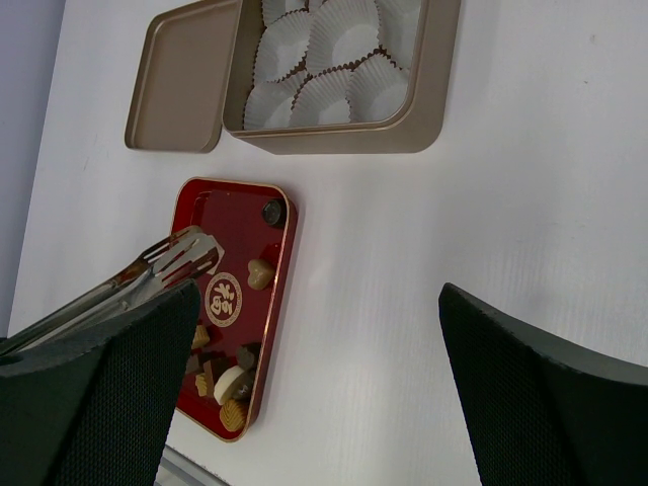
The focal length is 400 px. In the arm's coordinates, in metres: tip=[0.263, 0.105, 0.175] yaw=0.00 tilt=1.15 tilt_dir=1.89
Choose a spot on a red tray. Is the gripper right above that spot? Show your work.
Red tray: at (226, 208)
Where the gripper would land: (448, 303)
Gap right in the picture ≈ -0.228 m
Gap up in the picture ≈ 0.100 m
Picture right, in the arm's axes = (cos(yaw), sin(yaw)) = (cos(0.00), sin(0.00)) = (1.000, 0.000)
Picture up, in the arm's axes = (-sin(yaw), cos(yaw)) = (0.000, 1.000)
Move = gap right × picture right + gap up × picture up = -0.228 × (1.000, 0.000) + 0.100 × (0.000, 1.000) = (-0.228, 0.100) m
Goal = tip + move = (0.263, 0.105) + (-0.228, 0.100) = (0.035, 0.205) m
Distance to move = √((-0.228)² + 0.100²) = 0.249 m
Lined up (within 0.02 m)? 0.249 ≥ 0.02, so no
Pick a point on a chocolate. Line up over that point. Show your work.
Chocolate: at (248, 353)
Where the gripper would land: (448, 303)
Gap right in the picture ≈ -0.177 m
Gap up in the picture ≈ -0.044 m
Picture right, in the arm's axes = (cos(yaw), sin(yaw)) = (cos(0.00), sin(0.00)) = (1.000, 0.000)
Picture up, in the arm's axes = (-sin(yaw), cos(yaw)) = (0.000, 1.000)
Move = gap right × picture right + gap up × picture up = -0.177 × (1.000, 0.000) + (-0.044) × (0.000, 1.000) = (-0.177, -0.044) m
Goal = tip + move = (0.263, 0.105) + (-0.177, -0.044) = (0.086, 0.061) m
Distance to move = √((-0.177)² + (-0.044)²) = 0.182 m
Lined up already (within 0.02 m)? 0.182 ≥ 0.02, so no
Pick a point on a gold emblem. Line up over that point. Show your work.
Gold emblem: at (224, 296)
Where the gripper would land: (448, 303)
Gap right in the picture ≈ -0.227 m
Gap up in the picture ≈ 0.008 m
Picture right, in the arm's axes = (cos(yaw), sin(yaw)) = (cos(0.00), sin(0.00)) = (1.000, 0.000)
Picture up, in the arm's axes = (-sin(yaw), cos(yaw)) = (0.000, 1.000)
Move = gap right × picture right + gap up × picture up = -0.227 × (1.000, 0.000) + 0.008 × (0.000, 1.000) = (-0.227, 0.008) m
Goal = tip + move = (0.263, 0.105) + (-0.227, 0.008) = (0.036, 0.113) m
Distance to move = √((-0.227)² + 0.008²) = 0.227 m
Lined up already (within 0.02 m)? 0.227 ≥ 0.02, so no
